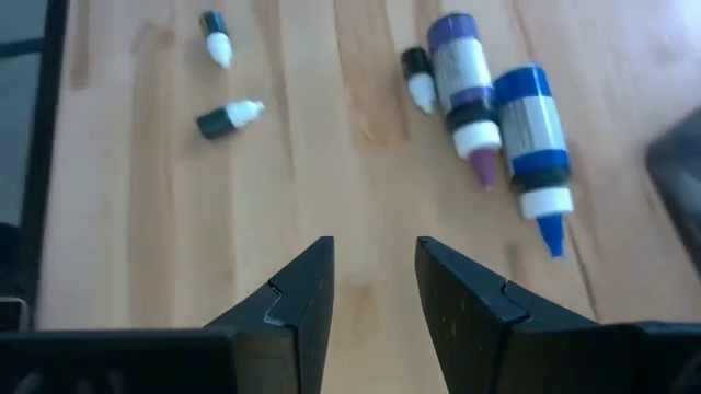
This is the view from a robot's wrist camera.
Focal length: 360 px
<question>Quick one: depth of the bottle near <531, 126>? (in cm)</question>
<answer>21.9</answer>
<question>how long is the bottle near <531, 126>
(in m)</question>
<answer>0.122</answer>
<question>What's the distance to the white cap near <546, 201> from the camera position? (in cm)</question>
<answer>21.2</answer>
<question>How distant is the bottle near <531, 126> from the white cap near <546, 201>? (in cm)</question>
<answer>4.7</answer>
